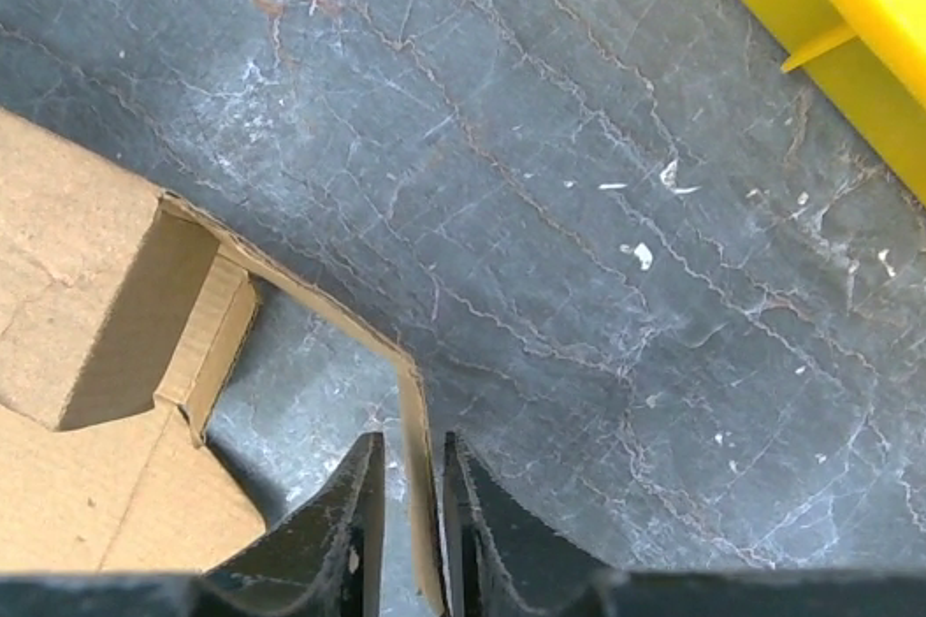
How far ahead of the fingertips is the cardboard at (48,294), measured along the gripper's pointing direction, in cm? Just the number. 1.0
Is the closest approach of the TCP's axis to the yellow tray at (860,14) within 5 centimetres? No.
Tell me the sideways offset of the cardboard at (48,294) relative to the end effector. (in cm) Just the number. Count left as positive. 6.7
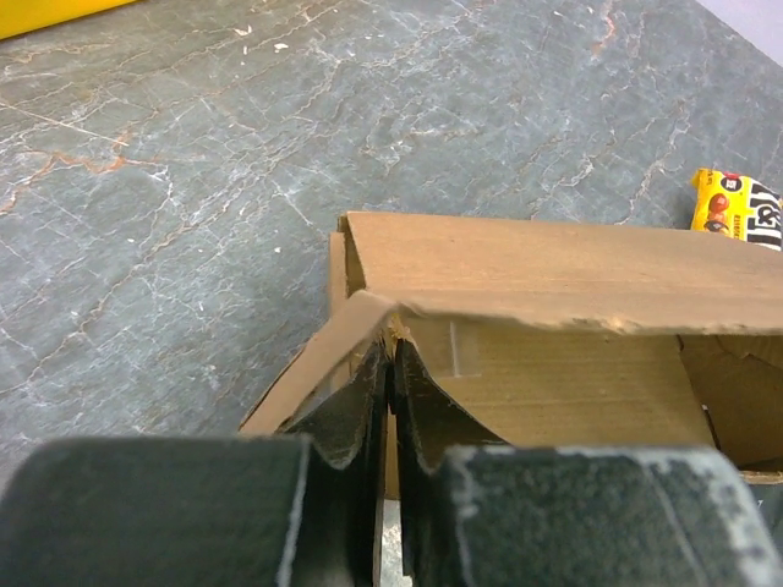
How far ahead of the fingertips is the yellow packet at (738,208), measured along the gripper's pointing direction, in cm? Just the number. 15.3
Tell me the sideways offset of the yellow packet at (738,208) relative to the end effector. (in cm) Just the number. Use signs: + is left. -21.8
